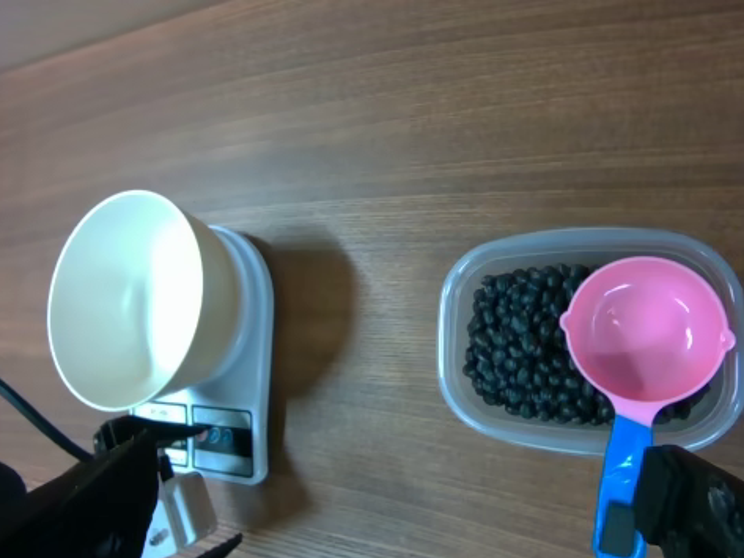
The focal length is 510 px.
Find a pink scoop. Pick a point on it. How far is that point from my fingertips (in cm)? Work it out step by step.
Where the fingertips would meet: at (404, 469), depth ≈ 9.5 cm
Pink scoop: at (642, 321), depth ≈ 26.3 cm
Forward = object depth - fingertip depth = 26.3 - 9.5 = 16.8 cm
Right of the fingertips ≈ 12.3 cm
Down from the fingertips ≈ -1.4 cm
Straight-line distance = sqrt(forward^2 + right^2 + down^2) = sqrt(16.8^2 + 12.3^2 + (-1.4)^2) = 20.9 cm
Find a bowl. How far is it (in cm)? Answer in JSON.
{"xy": [590, 245], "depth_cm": 28.2}
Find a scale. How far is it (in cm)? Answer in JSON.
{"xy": [224, 403], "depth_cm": 42.8}
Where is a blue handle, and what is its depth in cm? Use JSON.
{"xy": [633, 434], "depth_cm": 25.1}
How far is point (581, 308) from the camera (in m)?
0.270
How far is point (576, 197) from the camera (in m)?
0.359
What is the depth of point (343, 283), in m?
0.425
